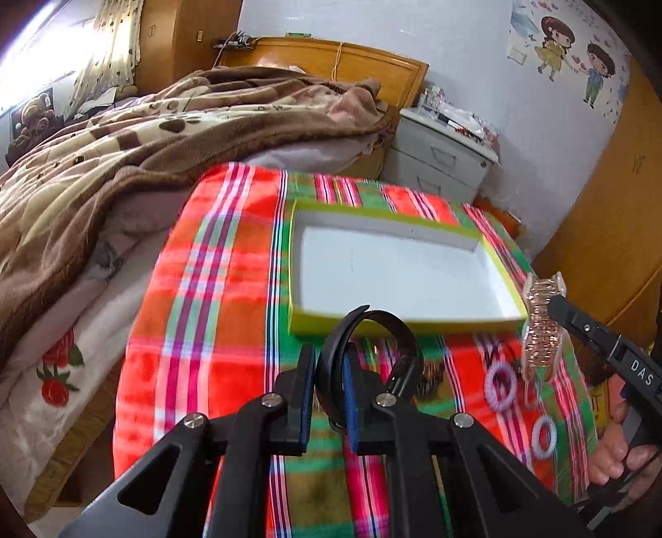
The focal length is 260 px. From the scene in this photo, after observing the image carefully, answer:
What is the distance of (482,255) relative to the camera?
32.4 cm

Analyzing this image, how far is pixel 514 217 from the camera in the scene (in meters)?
1.01

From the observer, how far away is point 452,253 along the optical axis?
325 millimetres

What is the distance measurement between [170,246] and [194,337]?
0.384 ft

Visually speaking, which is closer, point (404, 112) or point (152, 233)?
point (152, 233)

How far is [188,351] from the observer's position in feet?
0.56

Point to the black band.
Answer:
(364,352)

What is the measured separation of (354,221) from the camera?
0.30 m

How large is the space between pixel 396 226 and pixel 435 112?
2.550 ft

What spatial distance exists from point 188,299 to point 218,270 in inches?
1.65

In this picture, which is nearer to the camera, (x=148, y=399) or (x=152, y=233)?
(x=148, y=399)

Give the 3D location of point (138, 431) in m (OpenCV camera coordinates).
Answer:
(-0.134, 0.104, 0.121)

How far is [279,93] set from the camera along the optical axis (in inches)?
32.47

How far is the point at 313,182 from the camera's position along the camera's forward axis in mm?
363

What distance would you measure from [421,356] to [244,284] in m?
0.16

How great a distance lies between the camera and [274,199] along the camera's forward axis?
0.31 meters

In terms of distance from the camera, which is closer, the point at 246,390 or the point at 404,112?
the point at 246,390

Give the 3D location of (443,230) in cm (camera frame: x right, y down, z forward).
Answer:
(16.1, -7.5, 32.2)
